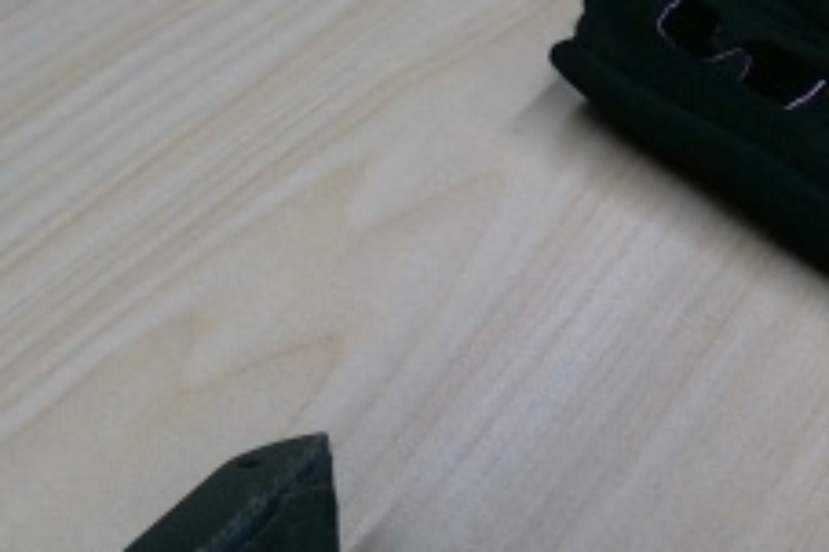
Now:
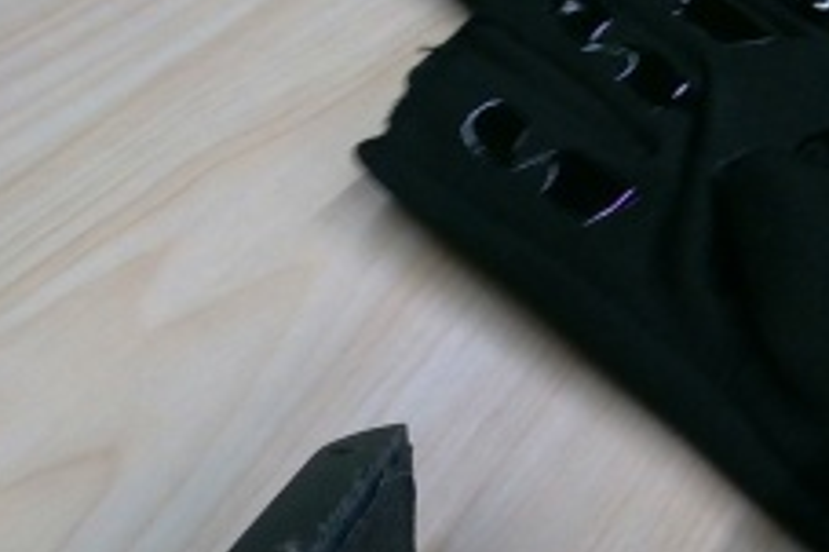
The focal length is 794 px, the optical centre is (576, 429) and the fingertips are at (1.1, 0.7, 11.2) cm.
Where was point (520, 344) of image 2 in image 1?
[716, 235]
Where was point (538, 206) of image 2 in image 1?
[737, 93]
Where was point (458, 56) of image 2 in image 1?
out of view
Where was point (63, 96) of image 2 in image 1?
[262, 34]
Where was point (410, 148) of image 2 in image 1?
[602, 47]
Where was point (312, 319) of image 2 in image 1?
[509, 219]
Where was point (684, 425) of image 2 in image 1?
out of view
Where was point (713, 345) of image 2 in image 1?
out of view
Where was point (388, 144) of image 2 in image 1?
[580, 45]
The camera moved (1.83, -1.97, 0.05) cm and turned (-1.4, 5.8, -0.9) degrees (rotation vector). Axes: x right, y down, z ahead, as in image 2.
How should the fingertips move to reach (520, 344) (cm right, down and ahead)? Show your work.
Match in image 1: (716, 235)
Lens distortion: small
Without the rotation = (716, 235) rotated by (1.4, -5.8, 0.9) degrees = (638, 219)
Shift in y = 219 - 344 = -125 px
Pixels from centre = 219 - 429 = -210 px
Depth = (focal length * move down - pixels from centre * move ahead) / shift = (794 * (-1.97) - (-210) * 0.05) / (-125) = (-1564.18 - (-10.5)) / (-125) = -1553.68 / (-125) = 12.4 cm
Right of the camera = (x - centre x) * depth / focal length = (520 - 576) * 12.4 / 794 = -0.9 cm
Down from the camera = (y - centre y) * depth / focal length = (344 - 429) * 12.4 / 794 = -1.3 cm
Offset = (right, down, depth) - fingertips = (-0.9, -1.3, 12.4) - (1.1, 0.7, 11.2) = (-2.0, -2.0, 1.2) cm
Between the fingers? no
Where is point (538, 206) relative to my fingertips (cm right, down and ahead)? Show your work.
Match in image 1: (737, 93)
Lens distortion: small
Without the rotation = (737, 93) rotated by (1.4, -5.8, 0.9) degrees = (661, 77)
Shift in y = 77 - 206 = -129 px
Pixels from centre = 77 - 429 = -352 px
Depth = (focal length * move down - pixels from centre * move ahead) / shift = (794 * (-1.97) - (-352) * 0.05) / (-129) = (-1564.18 - (-17.6)) / (-129) = -1546.58 / (-129) = 12.0 cm
Right of the camera = (x - centre x) * depth / focal length = (538 - 576) * 12.0 / 794 = -0.6 cm
Down from the camera = (y - centre y) * depth / focal length = (206 - 429) * 12.0 / 794 = -3.4 cm
Offset = (right, down, depth) - fingertips = (-0.6, -3.4, 12.0) - (1.1, 0.7, 11.2) = (-1.7, -4.1, 0.8) cm
Between the fingers? no
